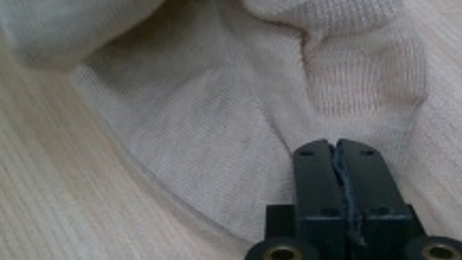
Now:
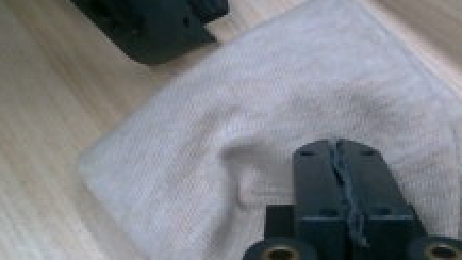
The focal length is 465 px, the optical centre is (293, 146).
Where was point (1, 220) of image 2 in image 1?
out of view
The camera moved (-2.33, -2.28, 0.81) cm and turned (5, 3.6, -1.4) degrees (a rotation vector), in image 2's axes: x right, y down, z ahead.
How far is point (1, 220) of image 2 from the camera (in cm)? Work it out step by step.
Match in image 1: out of view, so can't triangulate
Depth by eye ≈ 12.5 cm
